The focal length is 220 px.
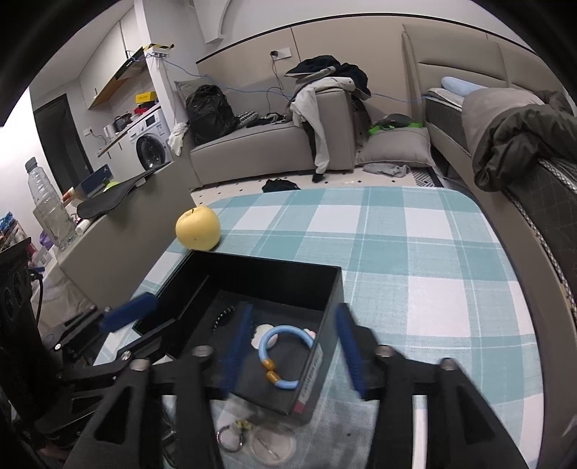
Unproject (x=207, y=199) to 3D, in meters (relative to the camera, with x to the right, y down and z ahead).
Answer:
(-0.622, -0.358, 1.458)

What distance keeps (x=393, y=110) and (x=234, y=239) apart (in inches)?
67.50

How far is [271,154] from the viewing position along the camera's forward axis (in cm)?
127.2

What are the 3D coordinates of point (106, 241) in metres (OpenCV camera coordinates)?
(-0.357, -0.017, 0.308)

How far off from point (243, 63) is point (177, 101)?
0.659m

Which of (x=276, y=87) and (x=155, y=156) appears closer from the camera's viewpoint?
(x=276, y=87)

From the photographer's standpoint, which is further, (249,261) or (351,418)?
(249,261)

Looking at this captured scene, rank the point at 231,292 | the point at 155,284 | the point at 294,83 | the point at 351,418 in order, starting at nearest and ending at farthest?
the point at 351,418 → the point at 231,292 → the point at 155,284 → the point at 294,83

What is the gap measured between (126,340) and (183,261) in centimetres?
17.8

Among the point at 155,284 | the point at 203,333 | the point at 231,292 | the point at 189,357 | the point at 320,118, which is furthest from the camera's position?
the point at 320,118

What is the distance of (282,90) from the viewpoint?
1.385 metres

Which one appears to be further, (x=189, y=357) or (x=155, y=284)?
(x=155, y=284)

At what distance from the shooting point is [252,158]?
1.328m

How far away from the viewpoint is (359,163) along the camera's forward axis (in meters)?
1.262

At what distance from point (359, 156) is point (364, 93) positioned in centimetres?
41.0

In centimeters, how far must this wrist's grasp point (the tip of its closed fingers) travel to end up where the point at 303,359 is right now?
8.7

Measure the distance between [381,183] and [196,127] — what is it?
1.312 metres

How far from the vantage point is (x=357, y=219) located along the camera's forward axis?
0.332 meters

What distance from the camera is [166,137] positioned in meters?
1.564

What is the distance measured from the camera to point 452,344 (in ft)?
0.521

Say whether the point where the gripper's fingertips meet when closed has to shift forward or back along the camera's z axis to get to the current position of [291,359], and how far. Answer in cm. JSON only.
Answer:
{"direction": "forward", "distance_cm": 6.1}

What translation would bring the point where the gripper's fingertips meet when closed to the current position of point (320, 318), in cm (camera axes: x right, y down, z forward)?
(2.4, 3.4, 9.0)

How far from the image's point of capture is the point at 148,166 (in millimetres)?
1801

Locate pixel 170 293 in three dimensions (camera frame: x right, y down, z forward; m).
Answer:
(-0.134, 0.047, 0.210)

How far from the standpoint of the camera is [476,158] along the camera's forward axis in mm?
459

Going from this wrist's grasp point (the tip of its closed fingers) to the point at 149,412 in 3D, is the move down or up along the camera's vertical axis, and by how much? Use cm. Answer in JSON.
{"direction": "down", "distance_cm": 2.0}

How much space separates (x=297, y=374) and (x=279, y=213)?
279mm
